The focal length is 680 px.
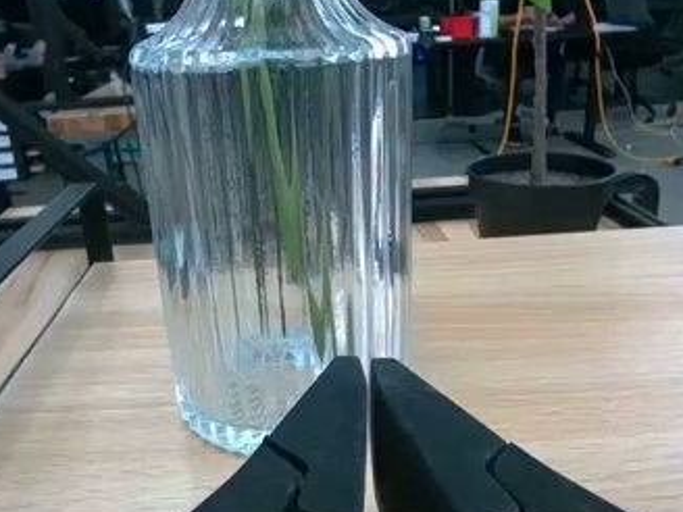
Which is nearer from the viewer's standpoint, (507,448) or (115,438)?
(507,448)

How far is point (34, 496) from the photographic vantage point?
359 millimetres

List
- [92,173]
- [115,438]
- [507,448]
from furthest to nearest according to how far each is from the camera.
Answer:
[92,173] > [115,438] > [507,448]

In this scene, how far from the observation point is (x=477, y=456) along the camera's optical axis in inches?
2.82

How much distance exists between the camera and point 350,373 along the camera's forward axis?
0.324ft

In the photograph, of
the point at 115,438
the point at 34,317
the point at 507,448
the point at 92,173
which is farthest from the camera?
the point at 92,173

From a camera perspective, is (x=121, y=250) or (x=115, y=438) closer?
(x=115, y=438)

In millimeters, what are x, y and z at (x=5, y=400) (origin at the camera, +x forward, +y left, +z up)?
(451, 230, -99)

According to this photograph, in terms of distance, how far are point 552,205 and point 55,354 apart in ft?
1.317

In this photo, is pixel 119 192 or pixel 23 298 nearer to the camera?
pixel 23 298

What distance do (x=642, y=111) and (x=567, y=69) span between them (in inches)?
24.27

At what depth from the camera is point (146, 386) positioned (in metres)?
0.463

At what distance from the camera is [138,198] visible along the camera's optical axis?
0.734m

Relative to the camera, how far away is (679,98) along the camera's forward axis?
15.883 ft

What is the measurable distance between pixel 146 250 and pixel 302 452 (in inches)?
27.17

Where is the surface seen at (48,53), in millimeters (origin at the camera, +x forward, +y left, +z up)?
(1854, 808, 560)

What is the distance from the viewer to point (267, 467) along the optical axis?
2.70 inches

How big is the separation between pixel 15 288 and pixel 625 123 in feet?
16.014

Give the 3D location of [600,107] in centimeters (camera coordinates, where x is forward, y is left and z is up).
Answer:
(475.0, -177.4, 101.9)

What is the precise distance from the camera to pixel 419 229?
2.450 feet

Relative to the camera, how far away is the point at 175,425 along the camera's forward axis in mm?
419

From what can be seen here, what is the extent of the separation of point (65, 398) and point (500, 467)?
440mm

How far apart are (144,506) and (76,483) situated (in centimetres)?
4.8
